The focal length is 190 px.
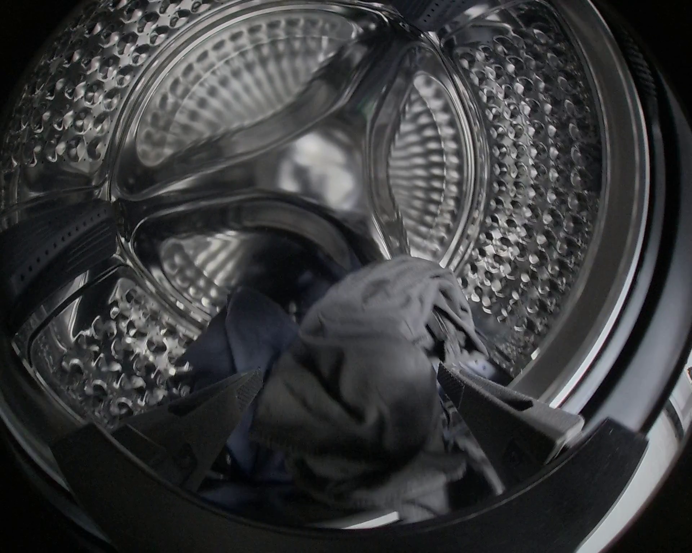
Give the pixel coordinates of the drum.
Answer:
(532, 180)

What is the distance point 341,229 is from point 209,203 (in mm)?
146

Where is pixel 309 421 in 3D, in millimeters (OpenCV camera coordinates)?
(-19, 75, 82)

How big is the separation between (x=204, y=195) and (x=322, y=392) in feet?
0.697

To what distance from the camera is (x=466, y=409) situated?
2.56 inches

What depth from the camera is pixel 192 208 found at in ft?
0.530

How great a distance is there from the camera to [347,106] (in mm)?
143

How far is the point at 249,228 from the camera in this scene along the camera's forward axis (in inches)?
7.32

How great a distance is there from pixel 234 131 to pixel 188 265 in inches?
6.23

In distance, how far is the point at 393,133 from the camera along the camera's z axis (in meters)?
0.167

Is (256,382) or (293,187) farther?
(293,187)

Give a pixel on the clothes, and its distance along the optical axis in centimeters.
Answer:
(361, 373), 8.7 centimeters

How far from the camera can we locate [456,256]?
11.08 inches

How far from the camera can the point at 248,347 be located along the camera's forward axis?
123mm

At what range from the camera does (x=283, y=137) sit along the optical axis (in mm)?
149

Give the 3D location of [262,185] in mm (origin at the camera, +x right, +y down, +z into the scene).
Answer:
(-85, -92, 170)

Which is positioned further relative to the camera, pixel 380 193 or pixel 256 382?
pixel 380 193

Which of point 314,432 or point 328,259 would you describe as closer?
point 314,432

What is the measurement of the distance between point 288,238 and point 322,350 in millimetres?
137

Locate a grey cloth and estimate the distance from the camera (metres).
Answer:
(374, 303), 0.112 metres
